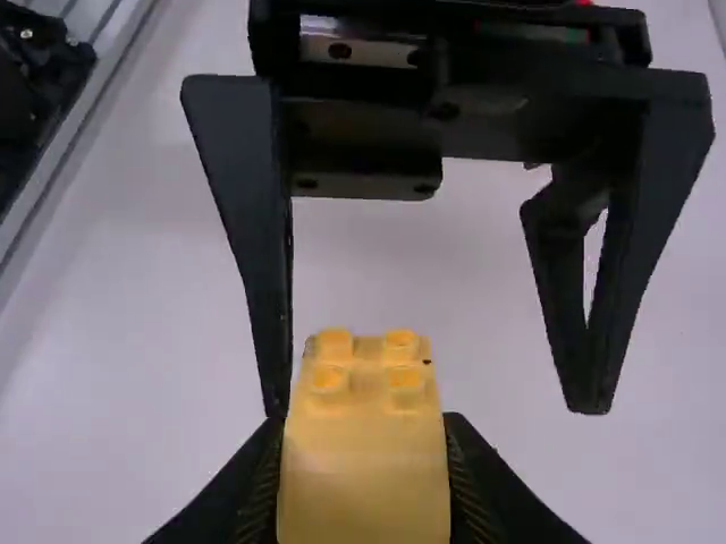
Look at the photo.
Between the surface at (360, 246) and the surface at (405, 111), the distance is 26.7 centimeters.
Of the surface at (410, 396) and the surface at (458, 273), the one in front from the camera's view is the surface at (410, 396).
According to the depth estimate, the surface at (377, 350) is 10.4 centimeters from the camera.
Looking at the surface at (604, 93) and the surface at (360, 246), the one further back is the surface at (360, 246).
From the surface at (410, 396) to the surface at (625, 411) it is 32.5 centimeters.
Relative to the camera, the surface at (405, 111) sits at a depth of 11.9 centimeters.
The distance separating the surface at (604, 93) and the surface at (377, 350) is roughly 8.2 centimeters.
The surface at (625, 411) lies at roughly 34.0 centimeters from the camera.
